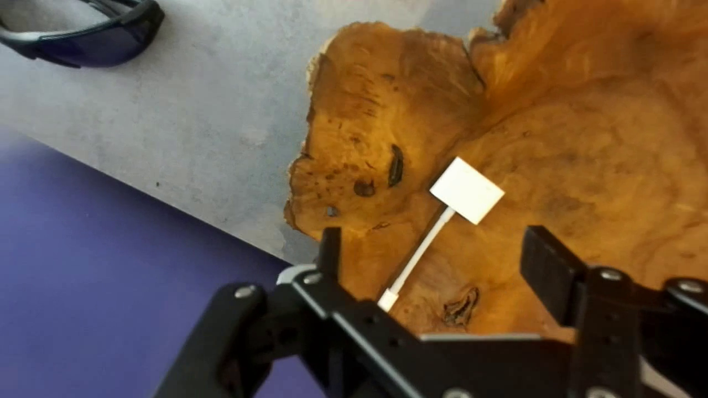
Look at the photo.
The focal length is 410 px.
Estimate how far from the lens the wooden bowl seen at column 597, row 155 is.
24.1 cm

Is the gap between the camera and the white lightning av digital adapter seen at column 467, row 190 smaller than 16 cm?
Nope

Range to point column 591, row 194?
25.0 cm

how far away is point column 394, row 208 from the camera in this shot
26.0 cm

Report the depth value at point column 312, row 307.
10.7 cm

